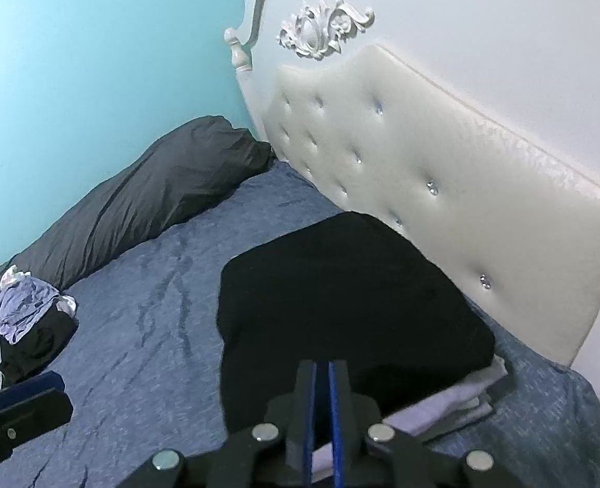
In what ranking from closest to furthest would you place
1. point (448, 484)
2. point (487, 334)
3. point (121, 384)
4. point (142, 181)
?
point (448, 484), point (487, 334), point (121, 384), point (142, 181)

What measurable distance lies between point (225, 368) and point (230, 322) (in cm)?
6.4

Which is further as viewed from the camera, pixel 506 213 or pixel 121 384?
pixel 121 384

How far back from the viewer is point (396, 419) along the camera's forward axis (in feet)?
0.73

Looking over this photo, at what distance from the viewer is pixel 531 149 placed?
23.0 cm

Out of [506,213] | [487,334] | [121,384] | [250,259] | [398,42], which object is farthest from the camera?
[121,384]

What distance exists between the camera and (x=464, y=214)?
350 millimetres

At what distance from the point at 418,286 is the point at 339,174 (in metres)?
0.44

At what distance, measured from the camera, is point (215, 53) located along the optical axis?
107.4 cm

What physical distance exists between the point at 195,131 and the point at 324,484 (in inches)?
41.06

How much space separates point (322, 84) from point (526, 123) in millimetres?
407

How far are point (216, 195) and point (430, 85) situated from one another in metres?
0.80

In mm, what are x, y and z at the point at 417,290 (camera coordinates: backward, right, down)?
(-263, 101, 39)

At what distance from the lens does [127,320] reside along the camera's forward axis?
666mm

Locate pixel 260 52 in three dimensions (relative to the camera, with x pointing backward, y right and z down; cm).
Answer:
(-82.4, -12.3, -56.9)

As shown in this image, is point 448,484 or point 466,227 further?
point 466,227

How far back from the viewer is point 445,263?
1.387 feet

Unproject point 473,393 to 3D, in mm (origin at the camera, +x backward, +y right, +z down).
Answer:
(-221, 146, 123)

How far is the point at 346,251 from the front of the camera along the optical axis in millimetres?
348

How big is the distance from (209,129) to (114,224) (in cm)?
43.7

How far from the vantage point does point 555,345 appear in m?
0.26

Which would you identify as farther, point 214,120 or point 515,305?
point 214,120

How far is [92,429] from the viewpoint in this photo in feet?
1.38
